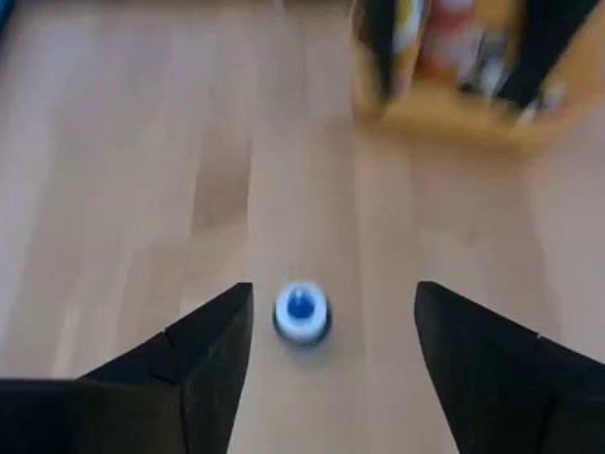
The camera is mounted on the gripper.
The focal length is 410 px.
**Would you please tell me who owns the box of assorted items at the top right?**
Sorry, the photo can't tell me that.

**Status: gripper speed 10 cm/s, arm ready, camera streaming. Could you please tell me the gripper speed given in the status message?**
10 cm/s

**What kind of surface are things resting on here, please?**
A light wooden surface

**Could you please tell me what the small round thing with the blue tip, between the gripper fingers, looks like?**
It looks like a small bottle or container seen from above, with a white top and a blue tip.

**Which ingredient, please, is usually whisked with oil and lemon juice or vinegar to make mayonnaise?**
Egg yolk

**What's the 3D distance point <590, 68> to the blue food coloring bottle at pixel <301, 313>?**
306 mm

